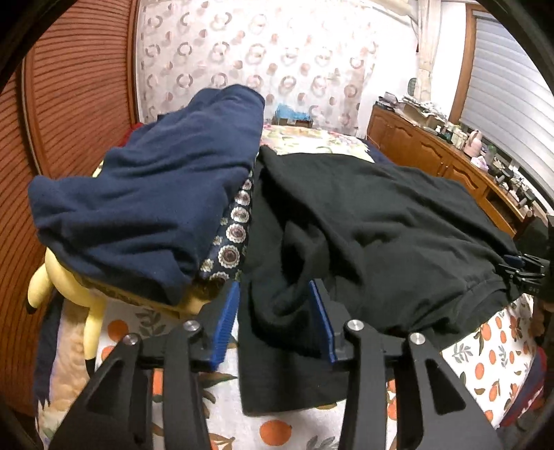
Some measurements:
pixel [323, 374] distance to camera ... 12.2 cm
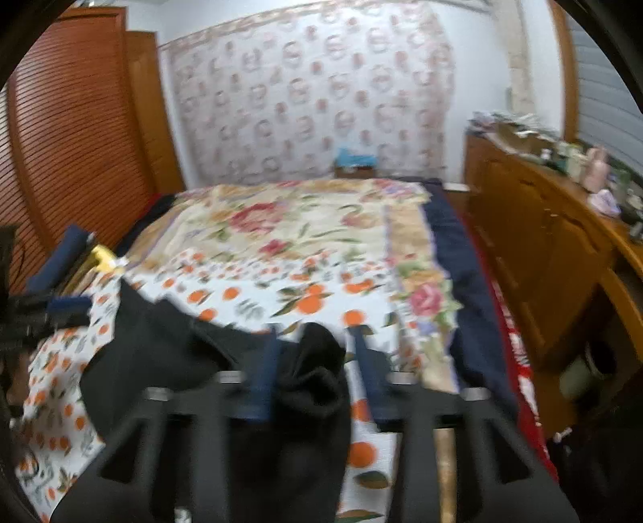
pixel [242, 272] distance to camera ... 70.8 cm
